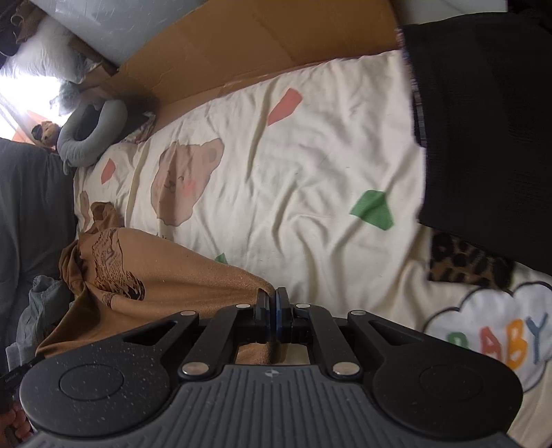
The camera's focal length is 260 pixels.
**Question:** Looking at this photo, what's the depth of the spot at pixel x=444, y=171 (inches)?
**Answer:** about 7.1 inches

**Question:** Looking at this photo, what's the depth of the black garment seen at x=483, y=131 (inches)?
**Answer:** about 5.8 inches

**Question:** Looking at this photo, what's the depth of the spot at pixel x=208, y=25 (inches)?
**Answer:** about 15.3 inches

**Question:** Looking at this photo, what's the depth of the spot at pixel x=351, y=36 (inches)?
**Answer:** about 12.9 inches

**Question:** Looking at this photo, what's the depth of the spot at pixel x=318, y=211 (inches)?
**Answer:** about 12.1 inches

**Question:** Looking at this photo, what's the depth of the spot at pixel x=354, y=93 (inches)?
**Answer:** about 12.7 inches

